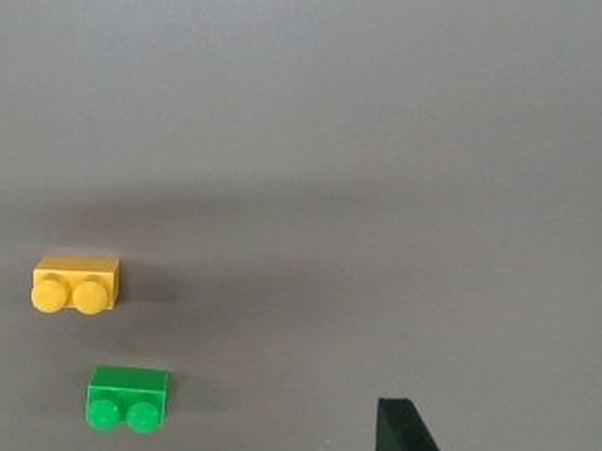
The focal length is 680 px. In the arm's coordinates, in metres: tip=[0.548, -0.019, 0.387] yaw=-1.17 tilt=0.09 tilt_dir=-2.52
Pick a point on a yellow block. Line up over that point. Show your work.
Yellow block: at (83, 284)
Spot straight below the gripper: (199, 146)
Offset right in the image ≈ -0.091 m
Offset up in the image ≈ -0.095 m
Image right, in the arm's axes = (cos(yaw), sin(yaw)) = (cos(-1.17), sin(-1.17)) = (0.390, -0.921)
Image up, in the arm's axes = (-sin(yaw), cos(yaw)) = (0.921, 0.390)
Move = offset right × image right + offset up × image up = -0.091 × (0.390, -0.921) + (-0.095) × (0.921, 0.390) = (-0.123, 0.047) m
Goal = tip + move = (0.548, -0.019) + (-0.123, 0.047) = (0.425, 0.028) m
Length of the move = √((-0.123)² + 0.047²) = 0.132 m
Lined up before moving (within 0.02 m)? 0.132 ≥ 0.02, so no
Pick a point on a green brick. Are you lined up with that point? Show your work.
Green brick: at (125, 394)
Spot straight below the gripper: (199, 146)
Offset right in the image ≈ -0.064 m
Offset up in the image ≈ -0.190 m
Image right, in the arm's axes = (cos(yaw), sin(yaw)) = (cos(-1.17), sin(-1.17)) = (0.390, -0.921)
Image up, in the arm's axes = (-sin(yaw), cos(yaw)) = (0.921, 0.390)
Move = offset right × image right + offset up × image up = -0.064 × (0.390, -0.921) + (-0.190) × (0.921, 0.390) = (-0.200, -0.015) m
Goal = tip + move = (0.548, -0.019) + (-0.200, -0.015) = (0.348, -0.034) m
Length of the move = √((-0.200)² + (-0.015)²) = 0.201 m
Lined up (within 0.02 m)? 0.201 ≥ 0.02, so no
